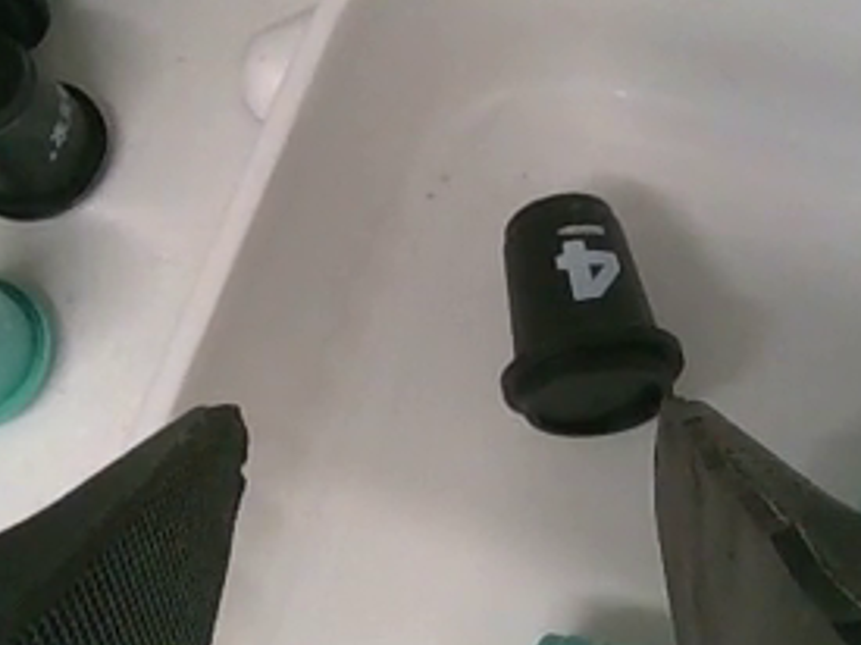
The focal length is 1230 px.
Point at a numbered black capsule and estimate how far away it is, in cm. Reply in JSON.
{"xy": [596, 371], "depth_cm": 23.5}
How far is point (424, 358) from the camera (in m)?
0.272
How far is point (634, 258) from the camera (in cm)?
25.6
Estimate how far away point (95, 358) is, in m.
0.284
